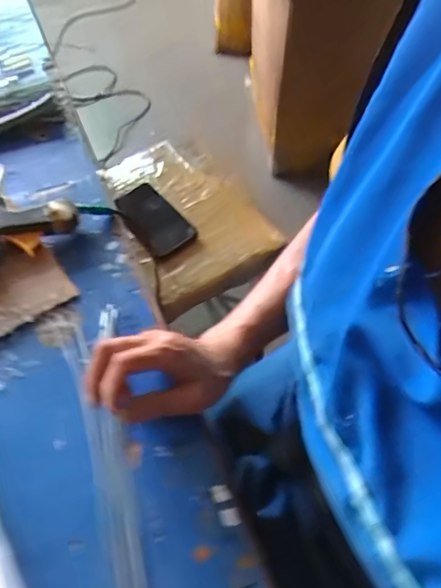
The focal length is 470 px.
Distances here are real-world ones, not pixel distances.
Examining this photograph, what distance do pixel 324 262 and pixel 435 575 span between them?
17.8cm

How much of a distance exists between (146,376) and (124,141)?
1.443 m

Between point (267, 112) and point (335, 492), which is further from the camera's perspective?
point (267, 112)

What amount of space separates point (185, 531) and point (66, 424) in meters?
0.133

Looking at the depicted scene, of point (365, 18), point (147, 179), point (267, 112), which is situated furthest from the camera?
point (267, 112)

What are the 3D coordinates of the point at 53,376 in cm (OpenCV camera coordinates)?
(-14.9, 7.4, 40.5)

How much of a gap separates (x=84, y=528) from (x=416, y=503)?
0.241 meters

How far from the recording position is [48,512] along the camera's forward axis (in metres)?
0.340

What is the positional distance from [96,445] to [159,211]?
51.4cm

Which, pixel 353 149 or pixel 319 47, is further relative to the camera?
pixel 319 47

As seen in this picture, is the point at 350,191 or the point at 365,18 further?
the point at 365,18

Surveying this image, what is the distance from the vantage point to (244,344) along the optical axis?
405 millimetres

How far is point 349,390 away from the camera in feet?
0.792

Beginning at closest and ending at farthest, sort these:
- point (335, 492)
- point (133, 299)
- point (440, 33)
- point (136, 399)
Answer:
point (440, 33) < point (335, 492) < point (136, 399) < point (133, 299)

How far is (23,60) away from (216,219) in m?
0.363

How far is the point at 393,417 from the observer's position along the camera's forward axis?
0.220 metres

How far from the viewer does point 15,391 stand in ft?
1.308

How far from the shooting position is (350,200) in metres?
0.288

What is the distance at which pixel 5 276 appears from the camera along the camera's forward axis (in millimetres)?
454

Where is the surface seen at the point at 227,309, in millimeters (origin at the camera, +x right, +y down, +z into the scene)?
(17, 42, 1224)

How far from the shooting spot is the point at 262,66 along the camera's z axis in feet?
4.334

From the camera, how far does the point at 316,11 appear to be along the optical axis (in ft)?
3.841

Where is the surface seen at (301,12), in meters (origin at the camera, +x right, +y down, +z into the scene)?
(0.186, -0.649, 1.163)
